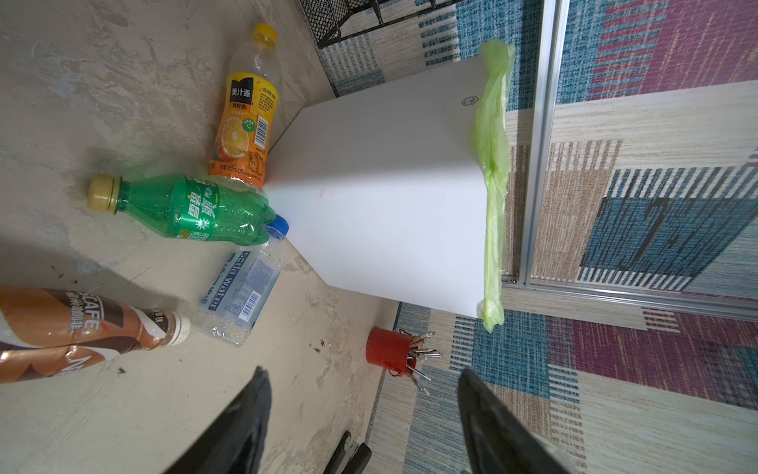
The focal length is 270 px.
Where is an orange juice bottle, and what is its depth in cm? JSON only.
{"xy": [254, 81], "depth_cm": 31.7}
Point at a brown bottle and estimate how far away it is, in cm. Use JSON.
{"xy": [64, 331], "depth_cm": 18.6}
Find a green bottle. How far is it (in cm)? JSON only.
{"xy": [188, 208], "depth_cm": 25.2}
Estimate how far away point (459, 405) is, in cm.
9.5
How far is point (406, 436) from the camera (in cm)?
73.9
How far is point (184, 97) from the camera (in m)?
0.30
